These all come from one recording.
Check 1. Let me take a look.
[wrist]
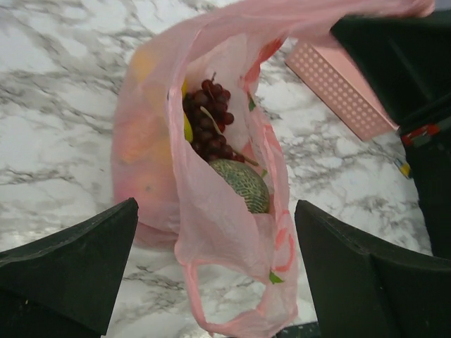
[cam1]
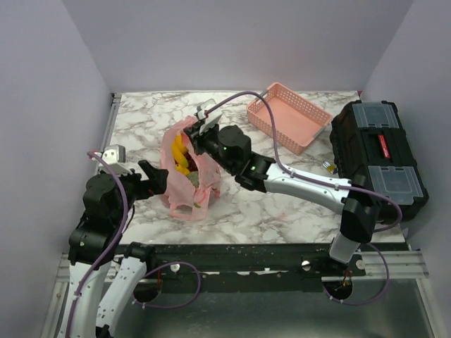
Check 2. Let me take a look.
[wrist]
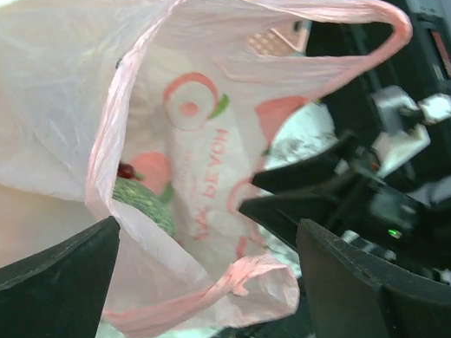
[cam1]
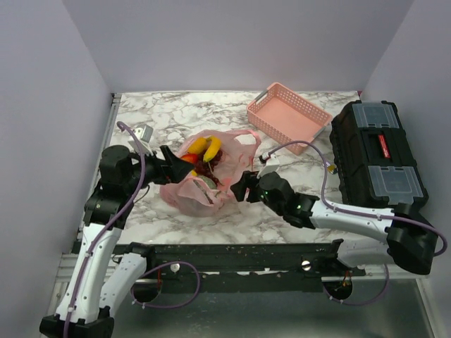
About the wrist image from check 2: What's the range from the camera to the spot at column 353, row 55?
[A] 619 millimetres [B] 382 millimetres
A
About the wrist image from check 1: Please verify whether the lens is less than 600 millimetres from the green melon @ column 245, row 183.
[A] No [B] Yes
B
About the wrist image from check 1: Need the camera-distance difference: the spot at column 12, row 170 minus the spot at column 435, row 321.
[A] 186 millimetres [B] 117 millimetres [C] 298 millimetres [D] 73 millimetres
C
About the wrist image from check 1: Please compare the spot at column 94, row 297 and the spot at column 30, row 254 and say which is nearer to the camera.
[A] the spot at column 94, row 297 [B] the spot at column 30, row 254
B
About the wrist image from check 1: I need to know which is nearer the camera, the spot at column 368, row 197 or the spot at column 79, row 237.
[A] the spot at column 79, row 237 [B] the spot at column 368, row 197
A
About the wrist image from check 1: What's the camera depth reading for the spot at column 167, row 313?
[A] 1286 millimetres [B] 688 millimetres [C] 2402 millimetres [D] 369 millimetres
D
